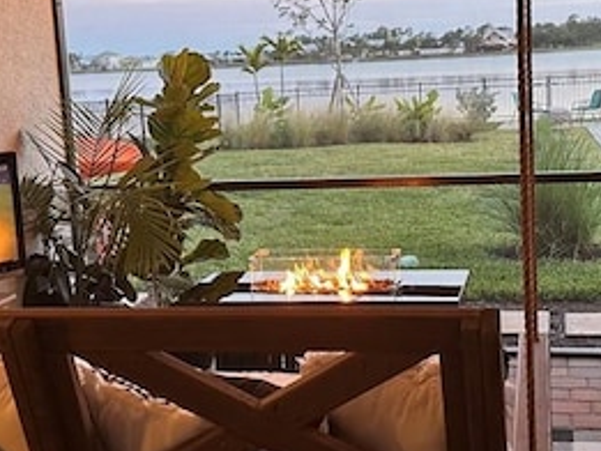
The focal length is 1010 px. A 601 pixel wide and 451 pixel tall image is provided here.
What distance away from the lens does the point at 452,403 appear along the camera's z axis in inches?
80.4

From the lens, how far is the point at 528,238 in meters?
2.32

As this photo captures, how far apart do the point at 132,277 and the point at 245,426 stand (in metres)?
3.16

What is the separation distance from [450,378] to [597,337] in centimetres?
343

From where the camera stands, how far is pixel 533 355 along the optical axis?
2563 millimetres

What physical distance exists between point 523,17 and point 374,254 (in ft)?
10.0

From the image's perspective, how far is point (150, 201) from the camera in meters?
5.04

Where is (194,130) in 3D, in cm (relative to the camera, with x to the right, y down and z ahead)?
(-54, -49, 520)

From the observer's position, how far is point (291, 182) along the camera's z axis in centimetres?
558

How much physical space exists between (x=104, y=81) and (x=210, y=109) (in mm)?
835

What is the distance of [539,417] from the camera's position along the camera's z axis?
2.58 metres

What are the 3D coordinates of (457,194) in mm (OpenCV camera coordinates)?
(837, -167, 5359)

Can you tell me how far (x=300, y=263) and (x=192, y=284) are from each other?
2.15ft

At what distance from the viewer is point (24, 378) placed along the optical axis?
2.16 m

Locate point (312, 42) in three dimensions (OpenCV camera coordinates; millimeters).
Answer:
(66, -1015, 5571)

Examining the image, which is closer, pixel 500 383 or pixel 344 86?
pixel 500 383

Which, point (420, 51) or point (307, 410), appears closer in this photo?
point (307, 410)

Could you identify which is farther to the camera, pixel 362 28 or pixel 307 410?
pixel 362 28

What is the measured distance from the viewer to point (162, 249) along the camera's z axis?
502 cm

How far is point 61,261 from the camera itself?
16.8ft

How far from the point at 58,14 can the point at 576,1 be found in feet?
9.43
